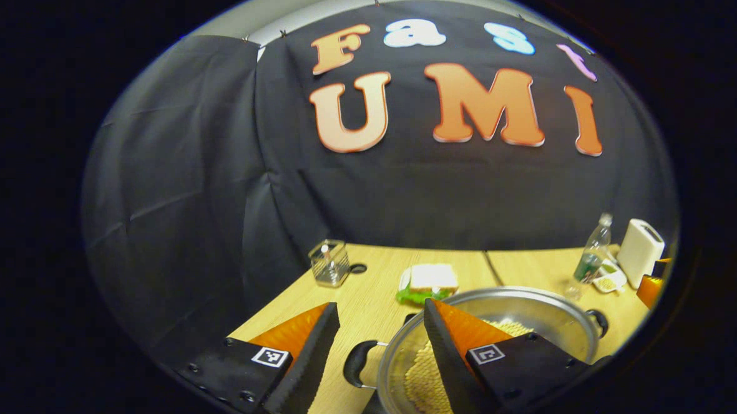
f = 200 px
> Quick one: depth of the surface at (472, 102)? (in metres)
Depth: 0.415 metres.
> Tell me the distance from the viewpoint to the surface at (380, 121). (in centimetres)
About 52.7 centimetres from the camera.
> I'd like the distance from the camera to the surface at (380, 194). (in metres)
It's roughly 0.596 metres from the lens.
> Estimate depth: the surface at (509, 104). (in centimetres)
I'd say 37.3 centimetres.
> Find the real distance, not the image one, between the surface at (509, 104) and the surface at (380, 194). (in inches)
19.7 inches or so.
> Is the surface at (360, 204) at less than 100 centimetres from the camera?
yes
